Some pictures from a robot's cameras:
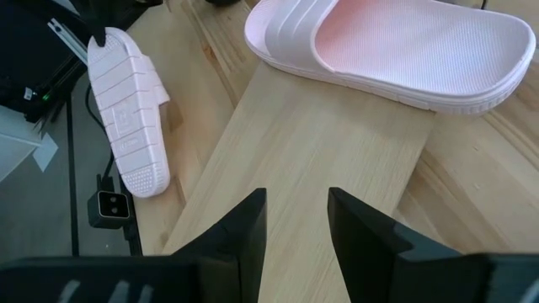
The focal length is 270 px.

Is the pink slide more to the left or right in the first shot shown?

left

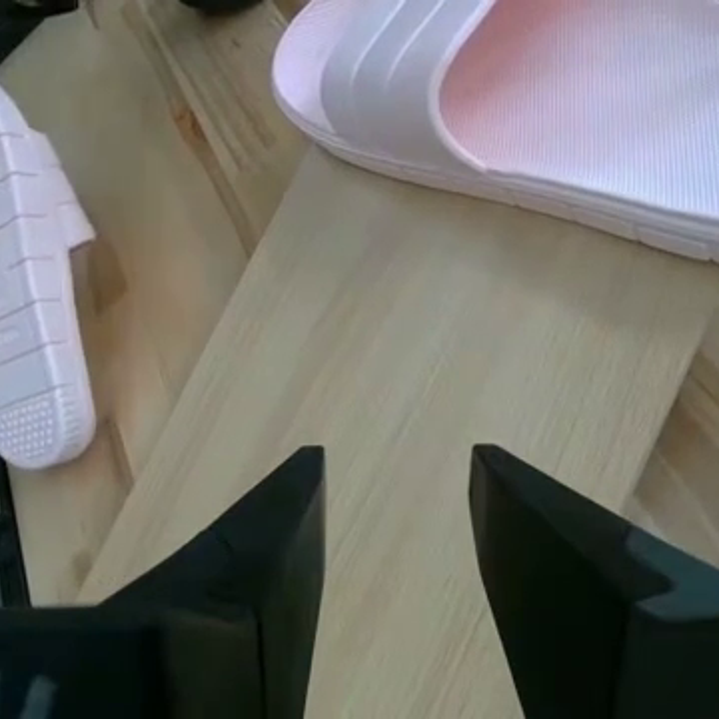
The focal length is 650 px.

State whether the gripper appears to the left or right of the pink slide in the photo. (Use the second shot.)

right

